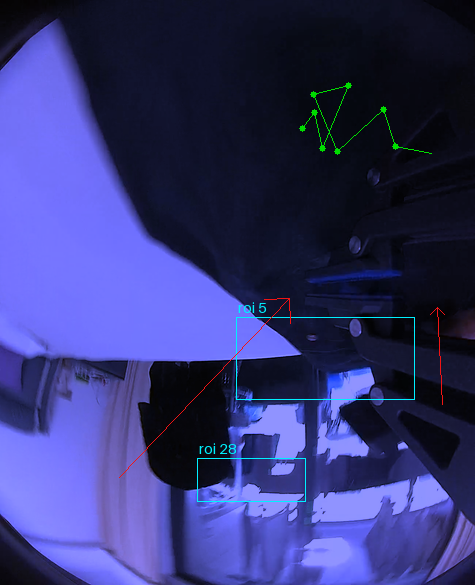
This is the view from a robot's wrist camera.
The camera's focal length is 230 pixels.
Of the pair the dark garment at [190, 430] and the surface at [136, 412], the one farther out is the surface at [136, 412].
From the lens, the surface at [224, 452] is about 1.06 m away.
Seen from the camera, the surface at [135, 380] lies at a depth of 1.43 m.
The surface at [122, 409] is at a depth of 1.35 m.
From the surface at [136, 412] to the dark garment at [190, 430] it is 0.53 m.
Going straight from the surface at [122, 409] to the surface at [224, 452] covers 0.88 m.
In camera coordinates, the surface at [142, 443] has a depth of 1.16 m.
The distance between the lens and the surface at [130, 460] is 1.11 m.
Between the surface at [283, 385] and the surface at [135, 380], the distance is 1.07 m.
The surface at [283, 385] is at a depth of 1.41 m.
